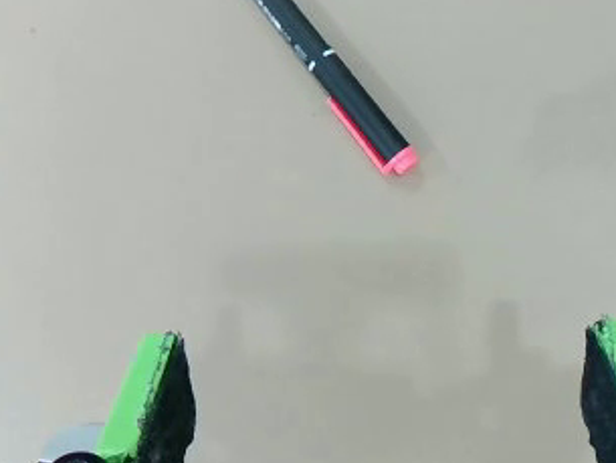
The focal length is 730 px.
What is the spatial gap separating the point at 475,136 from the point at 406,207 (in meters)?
0.03

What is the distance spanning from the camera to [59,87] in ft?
0.91

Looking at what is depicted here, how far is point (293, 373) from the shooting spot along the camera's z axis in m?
0.26

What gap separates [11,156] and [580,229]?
219mm

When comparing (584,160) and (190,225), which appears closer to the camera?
(584,160)

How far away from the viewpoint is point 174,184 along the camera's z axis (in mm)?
265

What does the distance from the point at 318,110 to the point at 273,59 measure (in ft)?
0.08

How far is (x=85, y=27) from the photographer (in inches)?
10.79

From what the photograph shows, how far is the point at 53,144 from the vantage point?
277mm

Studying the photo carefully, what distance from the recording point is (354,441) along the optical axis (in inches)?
9.85

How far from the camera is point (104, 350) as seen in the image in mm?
272

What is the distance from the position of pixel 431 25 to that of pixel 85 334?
0.17 metres

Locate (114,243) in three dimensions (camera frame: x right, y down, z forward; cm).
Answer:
(-7.3, 0.6, 27.0)

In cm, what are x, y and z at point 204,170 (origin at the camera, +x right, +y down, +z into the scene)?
(-3.7, -2.1, 26.2)

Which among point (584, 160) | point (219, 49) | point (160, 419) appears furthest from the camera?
point (219, 49)

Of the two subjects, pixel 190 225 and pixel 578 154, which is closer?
pixel 578 154

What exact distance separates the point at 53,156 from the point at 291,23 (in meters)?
0.11

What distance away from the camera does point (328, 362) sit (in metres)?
0.25

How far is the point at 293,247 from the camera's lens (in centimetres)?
25.5

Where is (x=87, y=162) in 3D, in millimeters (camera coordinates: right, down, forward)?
(-85, -25, 273)

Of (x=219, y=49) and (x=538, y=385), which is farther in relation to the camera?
(x=219, y=49)

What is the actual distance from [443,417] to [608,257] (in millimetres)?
78

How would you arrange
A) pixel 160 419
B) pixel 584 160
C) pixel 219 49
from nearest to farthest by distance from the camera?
pixel 160 419 < pixel 584 160 < pixel 219 49
